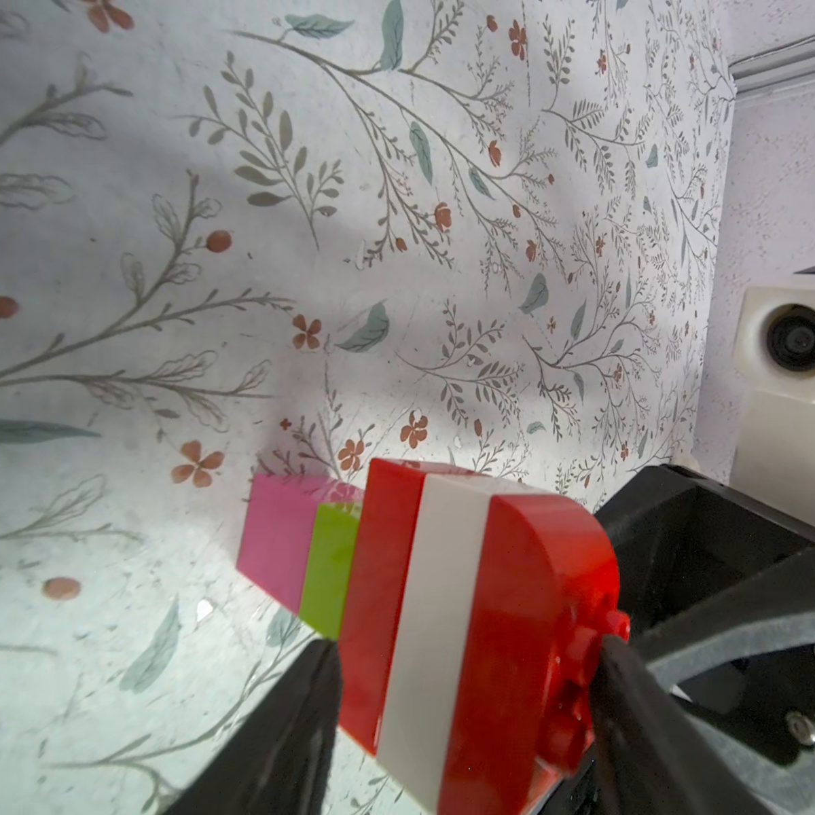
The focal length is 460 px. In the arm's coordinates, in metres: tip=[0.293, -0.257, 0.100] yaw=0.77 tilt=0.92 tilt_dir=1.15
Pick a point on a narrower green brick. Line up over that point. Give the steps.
Narrower green brick: at (331, 563)
Spot straight below the gripper: (260, 532)
Error right in the picture: about -0.005 m (as if seen from straight overhead; perspective puts the point's pixel right of the landing spot)
Error up in the picture: about 0.008 m (as if seen from straight overhead; perspective puts the point's pixel below the landing spot)
Picture right, in the arm's axes = (cos(yaw), sin(yaw)) = (cos(0.77), sin(0.77)) = (0.718, 0.696)
Picture up, in the arm's axes = (-sin(yaw), cos(yaw)) = (-0.696, 0.718)
Move = error right * picture right + error up * picture up = -0.005 * (0.718, 0.696) + 0.008 * (-0.696, 0.718) = (-0.009, 0.002) m
Goal = tip + move = (0.293, -0.257) + (-0.009, 0.002) = (0.284, -0.255) m
Distance to move = sqrt((-0.009)^2 + 0.002^2) = 0.009 m
Lined up before moving (within 0.02 m)? 0.009 < 0.02, so yes
